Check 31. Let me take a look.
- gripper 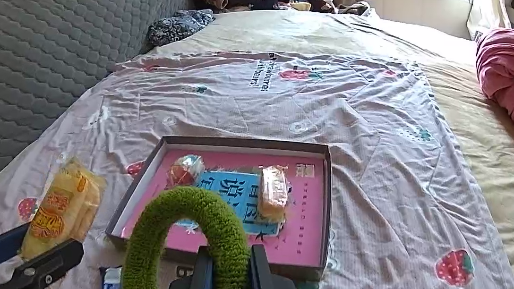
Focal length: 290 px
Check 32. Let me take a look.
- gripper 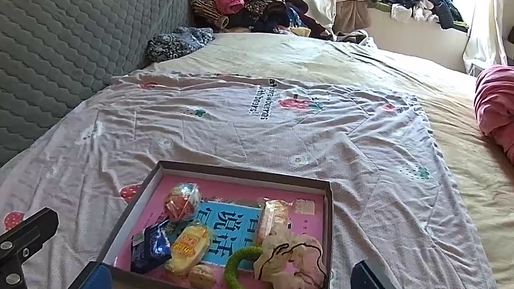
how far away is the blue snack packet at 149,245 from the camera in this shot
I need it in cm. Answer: 36.7 centimeters
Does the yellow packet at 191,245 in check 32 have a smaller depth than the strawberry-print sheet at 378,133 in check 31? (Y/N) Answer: Y
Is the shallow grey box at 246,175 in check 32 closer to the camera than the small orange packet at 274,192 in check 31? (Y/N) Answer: N
